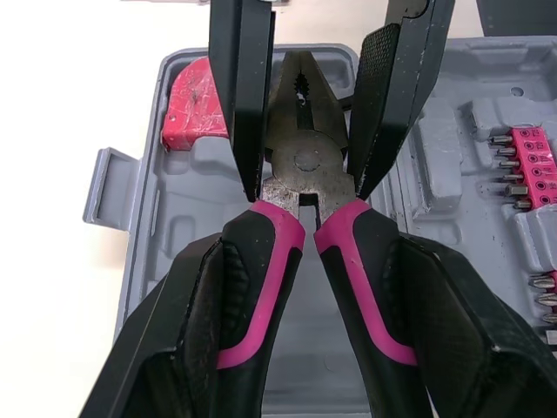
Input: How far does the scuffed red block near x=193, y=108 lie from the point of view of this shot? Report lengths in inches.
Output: 7.6 in
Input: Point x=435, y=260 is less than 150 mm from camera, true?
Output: yes
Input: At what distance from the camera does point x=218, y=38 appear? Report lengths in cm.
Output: 7.9 cm
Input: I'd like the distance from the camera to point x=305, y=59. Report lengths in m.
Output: 0.113 m
